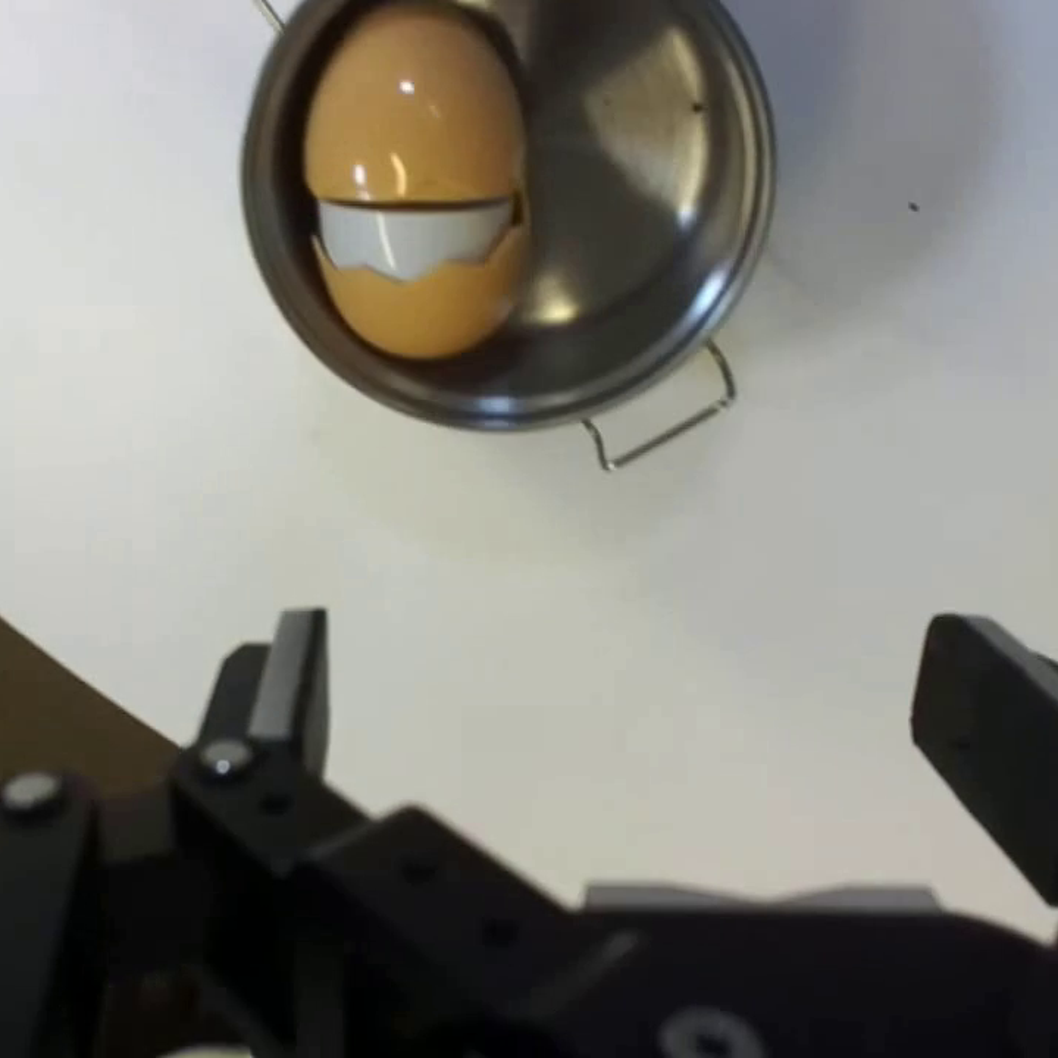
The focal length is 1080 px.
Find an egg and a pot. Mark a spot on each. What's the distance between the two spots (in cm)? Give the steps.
Egg: pixel (418, 119), depth ≈ 19.8 cm
Pot: pixel (632, 68), depth ≈ 22.0 cm
Gap across the image ≈ 4.8 cm
Depth gap = 22.0 − 19.8 = 2.2 cm
Straight-line distance = √(gap across the image² + depth gap²) = √(4.8² + 2.2²) = 5.3 cm
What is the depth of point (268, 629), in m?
0.340
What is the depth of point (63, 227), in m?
0.269
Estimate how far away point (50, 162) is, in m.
0.259
